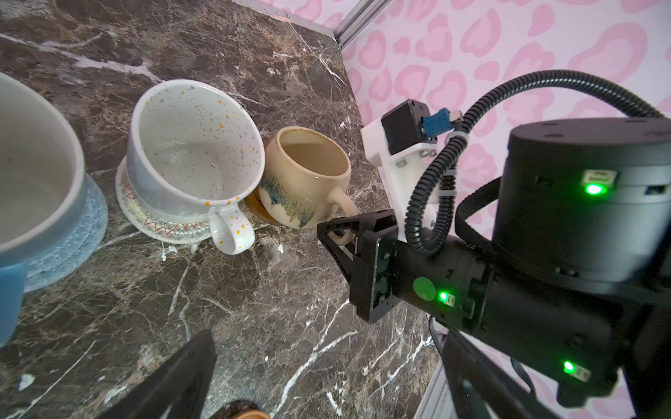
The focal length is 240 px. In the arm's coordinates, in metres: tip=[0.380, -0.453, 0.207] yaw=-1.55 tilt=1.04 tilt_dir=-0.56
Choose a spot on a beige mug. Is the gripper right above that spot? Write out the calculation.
Beige mug: at (304, 184)
Spot straight below the gripper: (188, 319)
Offset right in the image ≈ 0.055 m
Offset up in the image ≈ 0.115 m
Image right, in the arm's axes = (cos(yaw), sin(yaw)) = (cos(-1.55), sin(-1.55)) = (0.021, -1.000)
Image up, in the arm's axes = (-sin(yaw), cos(yaw)) = (1.000, 0.021)
Move = offset right * image right + offset up * image up = 0.055 * (0.021, -1.000) + 0.115 * (1.000, 0.021) = (0.116, -0.053) m
New position = tip + move = (0.380, -0.453) + (0.116, -0.053) = (0.496, -0.506) m
Length of the move = sqrt(0.116^2 + (-0.053)^2) = 0.128 m
Lined up (within 0.02 m)? 0.128 >= 0.02, so no
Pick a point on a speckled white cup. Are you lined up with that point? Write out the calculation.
Speckled white cup: at (196, 156)
Spot straight below the gripper: (188, 319)
Offset right in the image ≈ -0.022 m, after correcting for the viewing angle (in raw pixels, the point is right of the landing spot)
Offset up in the image ≈ 0.151 m
Image right, in the arm's axes = (cos(yaw), sin(yaw)) = (cos(-1.55), sin(-1.55)) = (0.021, -1.000)
Image up, in the arm's axes = (-sin(yaw), cos(yaw)) = (1.000, 0.021)
Move = offset right * image right + offset up * image up = -0.022 * (0.021, -1.000) + 0.151 * (1.000, 0.021) = (0.151, 0.025) m
New position = tip + move = (0.380, -0.453) + (0.151, 0.025) = (0.531, -0.428) m
Length of the move = sqrt(0.151^2 + 0.025^2) = 0.153 m
Lined up (within 0.02 m)? 0.153 >= 0.02, so no
